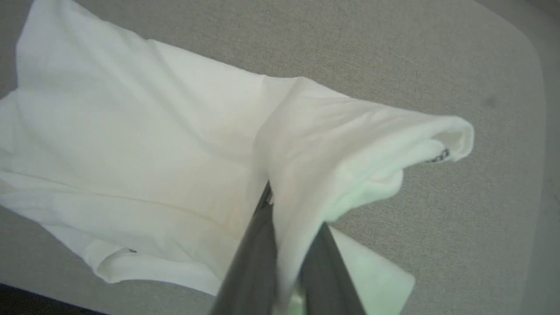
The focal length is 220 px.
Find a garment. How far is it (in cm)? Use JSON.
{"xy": [150, 134], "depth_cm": 17.5}
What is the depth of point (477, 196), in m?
0.238
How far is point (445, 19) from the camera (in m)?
0.261
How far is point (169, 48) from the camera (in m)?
0.181
